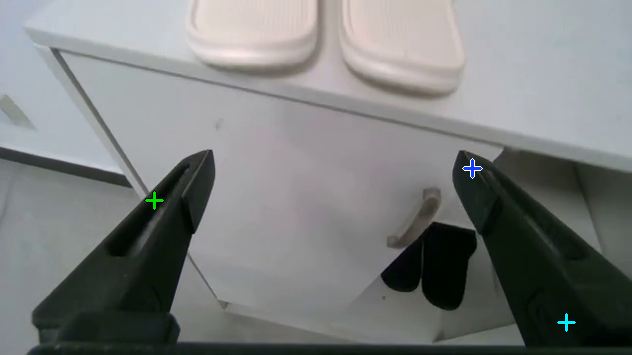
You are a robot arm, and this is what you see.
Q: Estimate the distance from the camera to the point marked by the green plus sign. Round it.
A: 3 in
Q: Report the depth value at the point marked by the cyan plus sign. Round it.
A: 3 in
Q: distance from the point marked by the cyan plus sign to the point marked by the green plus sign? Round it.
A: 4 in
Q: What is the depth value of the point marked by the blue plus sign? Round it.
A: 4 in
